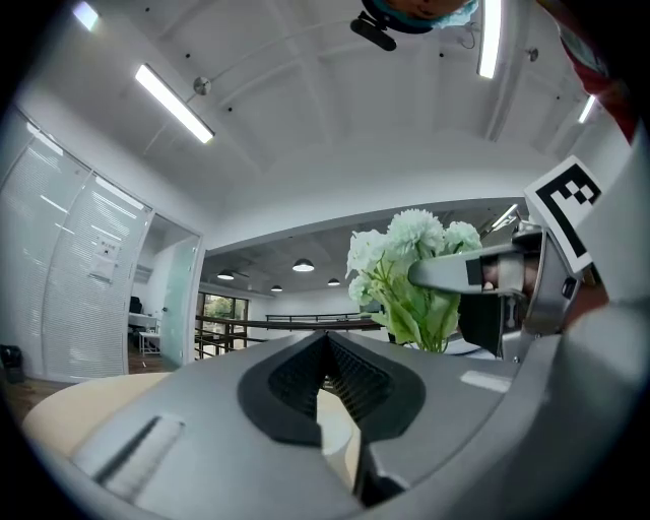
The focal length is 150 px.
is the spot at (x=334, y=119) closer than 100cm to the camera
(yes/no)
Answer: No.
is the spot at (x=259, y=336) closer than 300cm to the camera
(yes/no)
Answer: No.
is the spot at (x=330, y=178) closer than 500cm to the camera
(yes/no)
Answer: Yes.
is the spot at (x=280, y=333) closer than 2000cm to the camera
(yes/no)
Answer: Yes.
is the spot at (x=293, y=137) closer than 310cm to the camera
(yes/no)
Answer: Yes.
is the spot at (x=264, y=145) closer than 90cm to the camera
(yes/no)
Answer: No.
